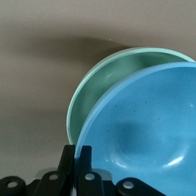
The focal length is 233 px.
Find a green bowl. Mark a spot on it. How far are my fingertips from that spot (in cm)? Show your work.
Where the fingertips would meet: pixel (77, 159), depth ~ 16.4 cm
Green bowl: pixel (105, 83), depth ~ 21.6 cm
Ahead = object depth - fingertip depth = 21.6 - 16.4 = 5.2 cm
Right of the fingertips ~ 2.3 cm
Down from the fingertips ~ -5.2 cm
Distance = sqrt(ahead**2 + right**2 + down**2) = sqrt(5.2**2 + 2.3**2 + (-5.2)**2) = 7.7 cm
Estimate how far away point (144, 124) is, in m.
0.182
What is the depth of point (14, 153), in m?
0.266
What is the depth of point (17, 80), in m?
0.235
